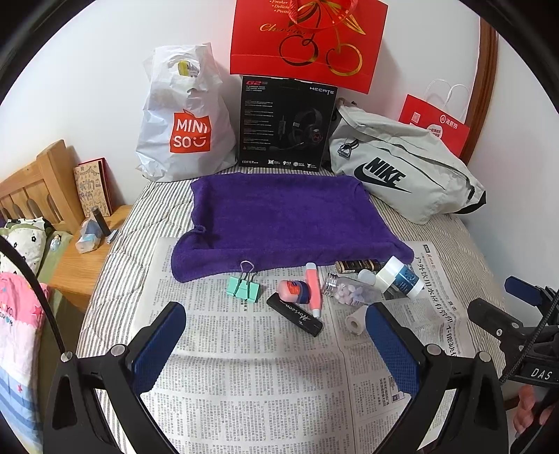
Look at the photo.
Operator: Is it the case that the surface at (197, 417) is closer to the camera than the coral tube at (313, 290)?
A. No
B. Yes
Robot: B. Yes
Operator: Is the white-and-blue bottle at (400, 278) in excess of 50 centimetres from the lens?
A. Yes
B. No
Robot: B. No
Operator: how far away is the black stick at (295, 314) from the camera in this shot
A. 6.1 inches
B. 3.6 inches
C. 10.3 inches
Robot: C. 10.3 inches
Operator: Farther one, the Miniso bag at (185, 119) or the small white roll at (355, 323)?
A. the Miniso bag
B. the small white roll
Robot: A. the Miniso bag
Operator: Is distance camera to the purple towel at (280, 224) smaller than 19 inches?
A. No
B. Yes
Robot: B. Yes
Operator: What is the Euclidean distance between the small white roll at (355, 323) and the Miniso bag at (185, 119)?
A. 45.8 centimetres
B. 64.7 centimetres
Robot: A. 45.8 centimetres
